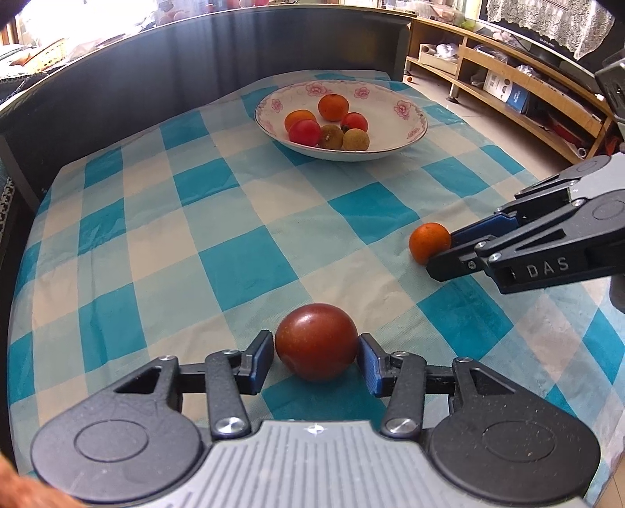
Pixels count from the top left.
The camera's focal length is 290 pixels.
> Pixel x=427, y=244 is how far from pixel x=526, y=294 in metres? No need to be exact. Number only.
0.10
> In terms of distance to the camera, which is greater: pixel x=519, y=315 or pixel x=318, y=109?
pixel x=318, y=109
> Give me the depth of pixel x=188, y=42. Use metres. No need to be exact. Number only.
0.24
